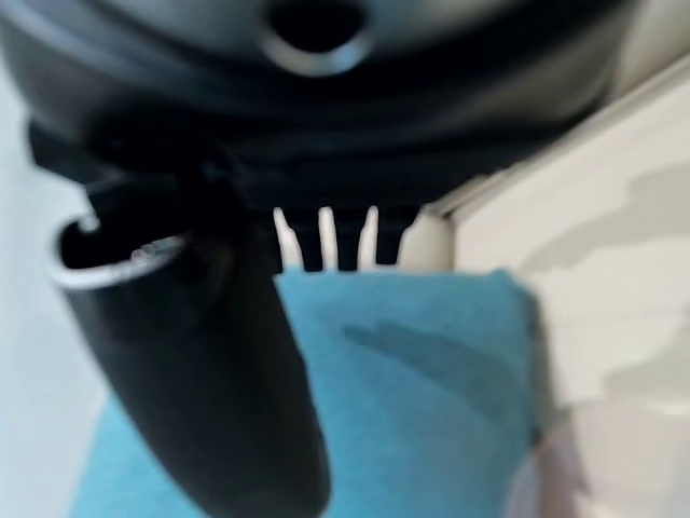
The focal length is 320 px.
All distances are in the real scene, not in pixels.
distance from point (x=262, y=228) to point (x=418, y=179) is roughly 5.4 cm
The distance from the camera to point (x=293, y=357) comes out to 7.2 cm.
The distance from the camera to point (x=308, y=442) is 7.7 cm.
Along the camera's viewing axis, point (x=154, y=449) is 5.7 cm out.
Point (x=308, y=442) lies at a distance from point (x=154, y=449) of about 3.3 cm.
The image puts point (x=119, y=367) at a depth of 5.4 cm.
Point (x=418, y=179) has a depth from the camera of 6.6 cm.
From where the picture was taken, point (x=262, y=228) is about 10.2 cm away.
